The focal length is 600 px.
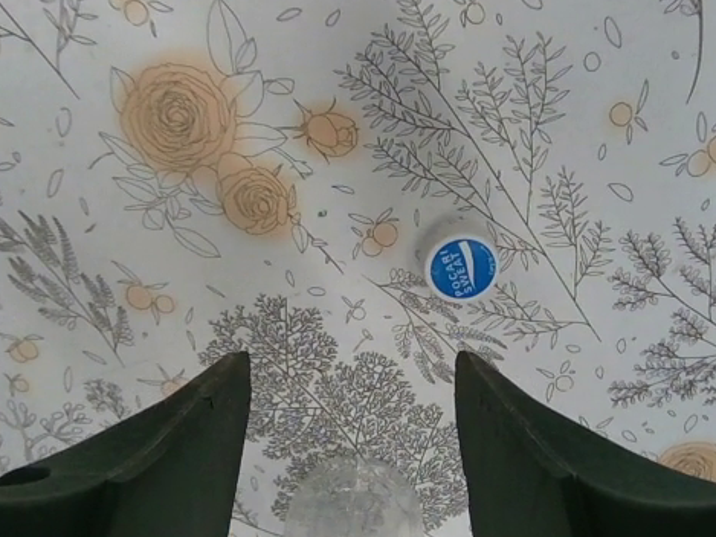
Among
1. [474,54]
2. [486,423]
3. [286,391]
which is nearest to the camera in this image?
[486,423]

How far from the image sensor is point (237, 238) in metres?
0.241

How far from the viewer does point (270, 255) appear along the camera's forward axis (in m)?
0.243

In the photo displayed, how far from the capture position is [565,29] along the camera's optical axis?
0.685 feet

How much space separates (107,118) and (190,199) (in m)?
0.041

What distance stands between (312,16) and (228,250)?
0.094 metres

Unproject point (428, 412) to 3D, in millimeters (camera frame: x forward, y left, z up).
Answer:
(272, -32, -66)

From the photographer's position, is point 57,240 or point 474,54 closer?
point 474,54

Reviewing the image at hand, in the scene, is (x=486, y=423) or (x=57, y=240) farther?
(x=57, y=240)

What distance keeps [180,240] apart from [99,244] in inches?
1.32

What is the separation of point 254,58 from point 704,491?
0.194 metres

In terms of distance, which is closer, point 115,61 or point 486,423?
point 486,423

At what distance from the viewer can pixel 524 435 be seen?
89 mm

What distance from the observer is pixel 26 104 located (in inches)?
8.72

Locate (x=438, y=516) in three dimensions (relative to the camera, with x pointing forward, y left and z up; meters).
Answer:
(0.296, -0.041, -0.124)

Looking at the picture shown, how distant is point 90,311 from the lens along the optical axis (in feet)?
0.835

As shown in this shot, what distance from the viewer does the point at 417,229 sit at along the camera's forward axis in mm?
238

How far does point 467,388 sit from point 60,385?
0.213 meters

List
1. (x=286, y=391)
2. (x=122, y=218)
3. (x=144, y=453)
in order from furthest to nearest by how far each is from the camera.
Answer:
(x=286, y=391) > (x=122, y=218) > (x=144, y=453)

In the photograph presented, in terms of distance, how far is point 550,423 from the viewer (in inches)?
3.76

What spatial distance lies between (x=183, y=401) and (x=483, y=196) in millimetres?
158

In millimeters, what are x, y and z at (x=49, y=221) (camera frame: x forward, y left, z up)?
(239, 124, 19)

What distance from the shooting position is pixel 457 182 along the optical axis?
0.756ft
